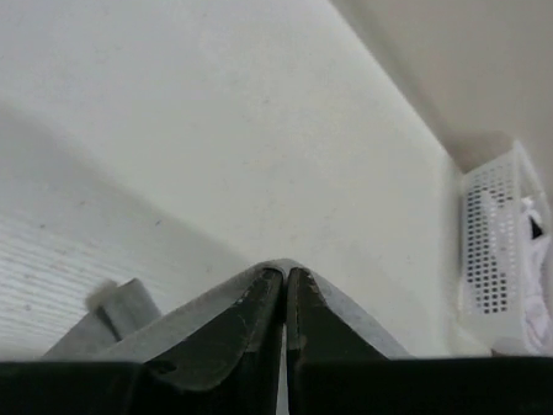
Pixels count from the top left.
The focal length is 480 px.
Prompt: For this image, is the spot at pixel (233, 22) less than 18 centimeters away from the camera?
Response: No.

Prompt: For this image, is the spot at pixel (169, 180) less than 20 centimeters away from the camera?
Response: No.

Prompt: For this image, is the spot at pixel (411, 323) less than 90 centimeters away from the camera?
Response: Yes.

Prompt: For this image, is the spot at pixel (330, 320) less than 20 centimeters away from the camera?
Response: Yes.

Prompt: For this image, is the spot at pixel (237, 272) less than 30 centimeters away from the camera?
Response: No.

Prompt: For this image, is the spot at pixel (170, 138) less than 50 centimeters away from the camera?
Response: Yes.

